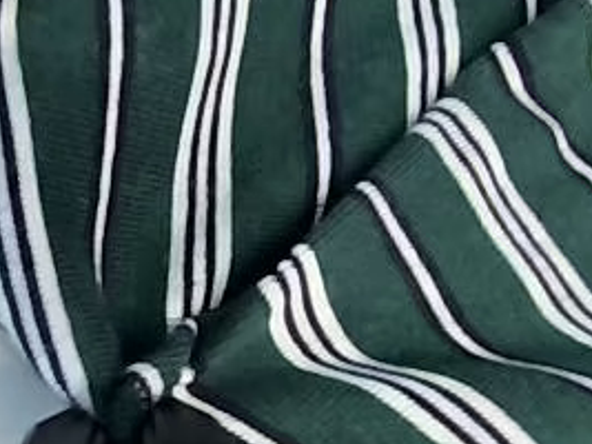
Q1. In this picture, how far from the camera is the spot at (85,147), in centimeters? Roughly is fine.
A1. I'd estimate 10 centimeters.

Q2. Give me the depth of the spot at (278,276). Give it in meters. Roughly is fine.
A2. Depth: 0.12 meters.

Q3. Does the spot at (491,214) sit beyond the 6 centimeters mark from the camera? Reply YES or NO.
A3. YES

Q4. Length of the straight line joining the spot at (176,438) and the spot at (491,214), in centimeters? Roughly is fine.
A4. Somewhere around 8 centimeters.

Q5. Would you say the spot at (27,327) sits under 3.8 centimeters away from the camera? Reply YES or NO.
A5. NO

